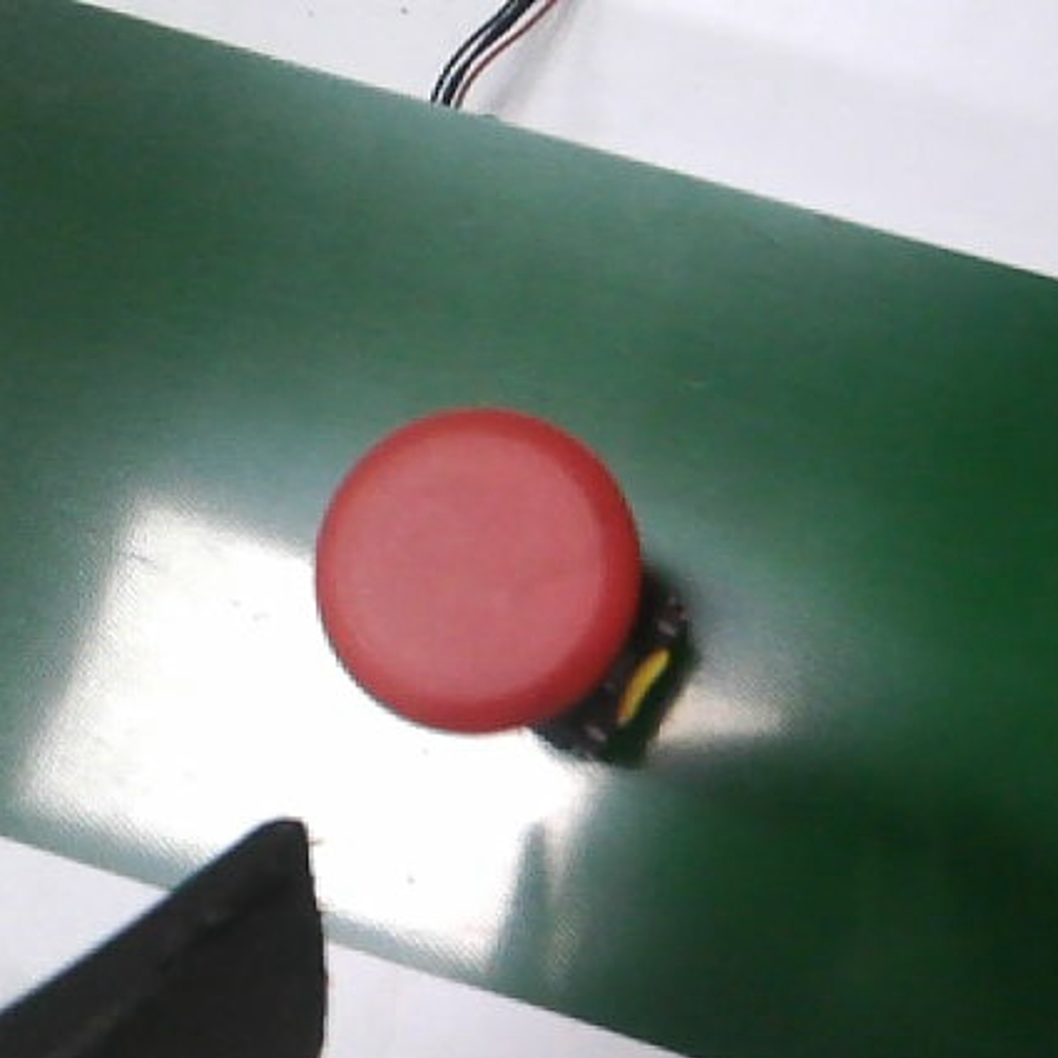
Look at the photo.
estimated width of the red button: 36 mm
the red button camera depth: 135 mm
